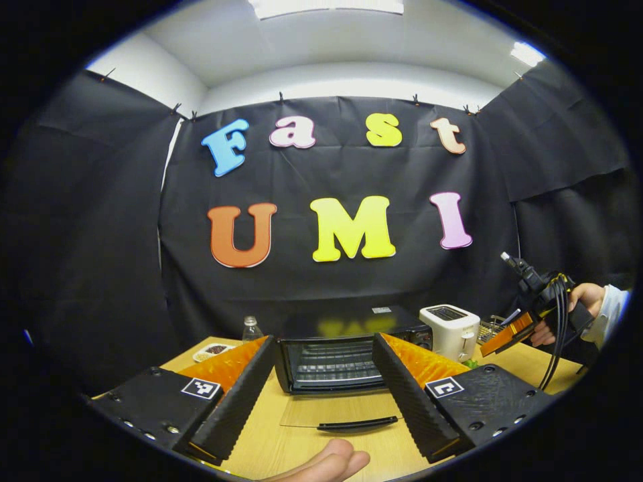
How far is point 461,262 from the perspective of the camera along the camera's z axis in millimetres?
819

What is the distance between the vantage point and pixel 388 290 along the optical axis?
0.813 m

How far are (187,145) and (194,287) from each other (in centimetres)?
84.9

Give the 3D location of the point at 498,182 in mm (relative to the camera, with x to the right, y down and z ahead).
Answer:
(958, -370, 822)

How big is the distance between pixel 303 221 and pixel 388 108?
916 millimetres

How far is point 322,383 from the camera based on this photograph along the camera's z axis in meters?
0.392

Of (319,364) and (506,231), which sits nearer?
(319,364)

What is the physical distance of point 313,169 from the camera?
3.015ft

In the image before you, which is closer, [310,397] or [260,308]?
[310,397]

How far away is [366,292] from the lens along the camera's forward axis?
2.705 feet

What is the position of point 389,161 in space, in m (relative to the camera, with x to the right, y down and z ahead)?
(0.320, -0.432, 0.915)

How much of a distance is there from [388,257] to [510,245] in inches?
27.07

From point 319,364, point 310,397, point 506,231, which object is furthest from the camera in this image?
point 506,231

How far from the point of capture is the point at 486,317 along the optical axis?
2.478ft

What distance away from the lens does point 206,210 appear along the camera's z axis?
878mm

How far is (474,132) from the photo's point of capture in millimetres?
892

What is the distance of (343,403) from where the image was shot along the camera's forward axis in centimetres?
35.0

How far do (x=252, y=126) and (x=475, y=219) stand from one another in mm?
1255

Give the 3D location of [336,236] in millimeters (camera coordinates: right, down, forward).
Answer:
(61, -20, 870)

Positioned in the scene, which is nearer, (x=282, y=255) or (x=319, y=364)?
(x=319, y=364)

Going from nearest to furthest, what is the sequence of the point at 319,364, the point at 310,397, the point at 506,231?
1. the point at 310,397
2. the point at 319,364
3. the point at 506,231

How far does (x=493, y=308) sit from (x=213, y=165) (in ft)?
5.357

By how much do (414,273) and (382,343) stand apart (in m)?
0.770
